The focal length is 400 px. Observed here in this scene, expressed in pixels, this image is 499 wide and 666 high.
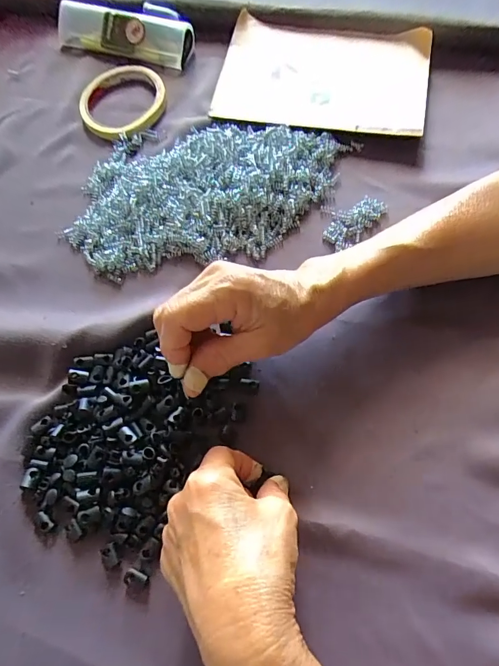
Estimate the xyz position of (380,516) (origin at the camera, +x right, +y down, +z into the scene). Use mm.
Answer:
(89, 125, 255)

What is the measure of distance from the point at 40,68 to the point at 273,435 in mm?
505

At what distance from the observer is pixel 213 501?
20.0 cm

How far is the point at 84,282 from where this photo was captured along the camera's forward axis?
0.357 metres

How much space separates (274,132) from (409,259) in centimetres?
20.0

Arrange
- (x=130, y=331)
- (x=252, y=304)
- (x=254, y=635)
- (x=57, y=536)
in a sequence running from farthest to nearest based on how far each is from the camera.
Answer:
1. (x=130, y=331)
2. (x=57, y=536)
3. (x=252, y=304)
4. (x=254, y=635)

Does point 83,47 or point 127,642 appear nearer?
point 127,642

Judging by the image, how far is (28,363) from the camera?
315 mm

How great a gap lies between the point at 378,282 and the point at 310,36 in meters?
0.330

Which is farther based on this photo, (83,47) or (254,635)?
(83,47)

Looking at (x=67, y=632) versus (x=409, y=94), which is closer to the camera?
(x=67, y=632)

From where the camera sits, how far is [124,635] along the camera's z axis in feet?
0.795

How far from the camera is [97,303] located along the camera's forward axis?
0.345 meters

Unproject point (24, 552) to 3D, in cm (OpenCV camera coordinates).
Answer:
(-15.3, 15.1, 26.6)

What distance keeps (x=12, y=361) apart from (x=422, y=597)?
0.337m

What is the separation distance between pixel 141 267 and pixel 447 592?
33.4cm

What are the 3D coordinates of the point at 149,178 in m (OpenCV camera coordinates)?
(-0.092, -0.141, 0.386)

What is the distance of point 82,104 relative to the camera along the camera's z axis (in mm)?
445

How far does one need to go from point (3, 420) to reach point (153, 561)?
15.7cm

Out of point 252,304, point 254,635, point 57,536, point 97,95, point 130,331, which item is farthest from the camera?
point 97,95

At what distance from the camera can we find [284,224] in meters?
0.364

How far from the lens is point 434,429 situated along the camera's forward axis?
0.915 feet

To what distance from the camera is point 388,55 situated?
1.434 ft
